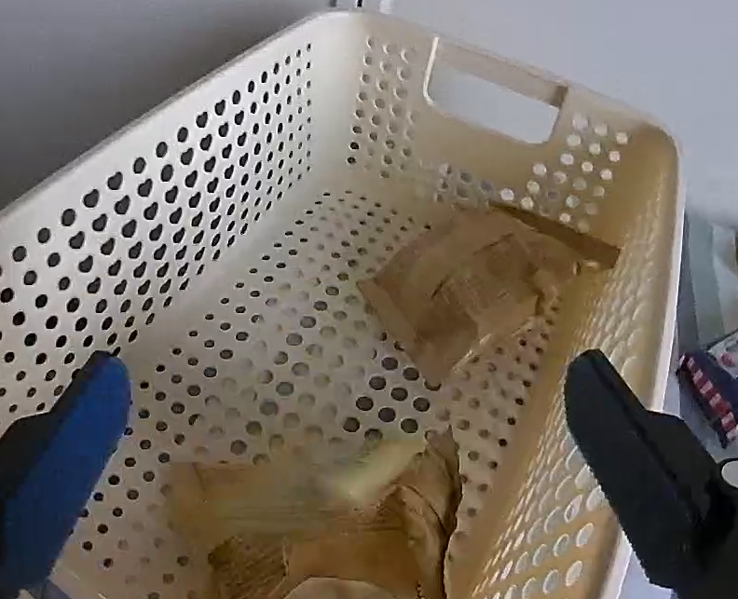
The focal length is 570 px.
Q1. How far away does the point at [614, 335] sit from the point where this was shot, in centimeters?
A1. Approximately 19.3 centimeters.

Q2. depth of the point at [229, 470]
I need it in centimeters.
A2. Approximately 20.1 centimeters.

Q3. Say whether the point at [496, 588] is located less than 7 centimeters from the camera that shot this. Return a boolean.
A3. False

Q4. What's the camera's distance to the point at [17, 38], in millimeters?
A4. Approximately 361 millimeters.

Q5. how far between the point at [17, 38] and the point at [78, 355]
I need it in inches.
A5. Approximately 12.7 inches.

